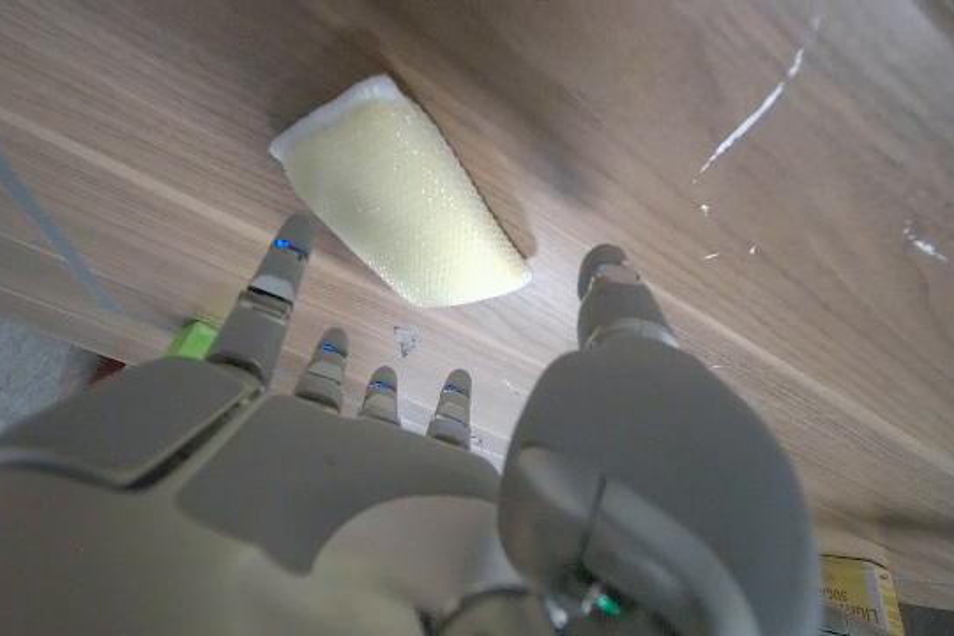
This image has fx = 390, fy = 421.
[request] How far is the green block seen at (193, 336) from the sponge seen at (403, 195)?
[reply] 316 mm
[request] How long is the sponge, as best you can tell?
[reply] 99 mm
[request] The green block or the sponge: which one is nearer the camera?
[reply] the sponge
